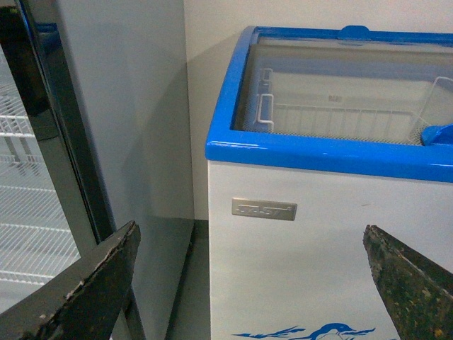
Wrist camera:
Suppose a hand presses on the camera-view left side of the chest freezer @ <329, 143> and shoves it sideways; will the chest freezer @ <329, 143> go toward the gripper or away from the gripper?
away from the gripper
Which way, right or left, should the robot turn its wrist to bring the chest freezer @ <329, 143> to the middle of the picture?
right
